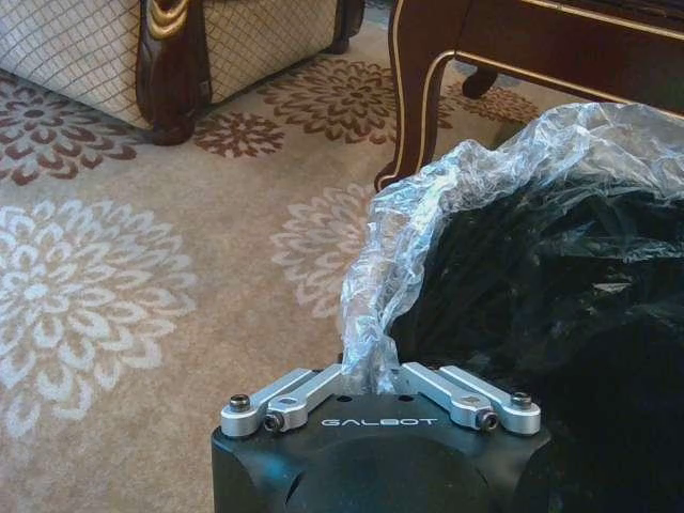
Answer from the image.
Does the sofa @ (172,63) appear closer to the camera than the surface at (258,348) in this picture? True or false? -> False.
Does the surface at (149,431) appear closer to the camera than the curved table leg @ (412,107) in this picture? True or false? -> True.
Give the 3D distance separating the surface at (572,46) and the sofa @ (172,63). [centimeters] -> 70.4 centimeters.
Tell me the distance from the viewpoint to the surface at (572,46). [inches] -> 23.2 inches.
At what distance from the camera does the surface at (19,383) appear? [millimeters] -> 523 millimeters.
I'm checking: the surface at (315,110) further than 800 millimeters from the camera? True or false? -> True.
